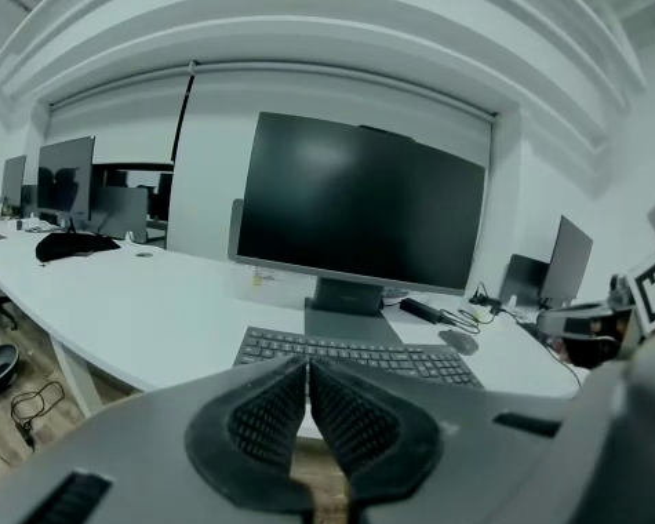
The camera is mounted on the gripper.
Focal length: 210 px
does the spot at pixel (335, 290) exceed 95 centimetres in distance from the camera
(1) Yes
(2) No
(2)

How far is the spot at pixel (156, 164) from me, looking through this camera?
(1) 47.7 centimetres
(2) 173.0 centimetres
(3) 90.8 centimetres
(3)

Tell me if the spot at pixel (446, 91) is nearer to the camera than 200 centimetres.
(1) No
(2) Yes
(2)

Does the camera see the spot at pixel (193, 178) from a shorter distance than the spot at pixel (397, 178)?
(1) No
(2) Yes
(1)

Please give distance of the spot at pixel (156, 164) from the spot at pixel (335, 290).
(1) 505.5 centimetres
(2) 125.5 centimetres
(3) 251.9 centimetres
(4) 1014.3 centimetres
(2)

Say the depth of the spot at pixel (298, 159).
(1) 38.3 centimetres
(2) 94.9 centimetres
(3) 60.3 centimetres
(1)

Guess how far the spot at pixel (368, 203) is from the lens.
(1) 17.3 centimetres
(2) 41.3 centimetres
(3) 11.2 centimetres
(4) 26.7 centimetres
(2)

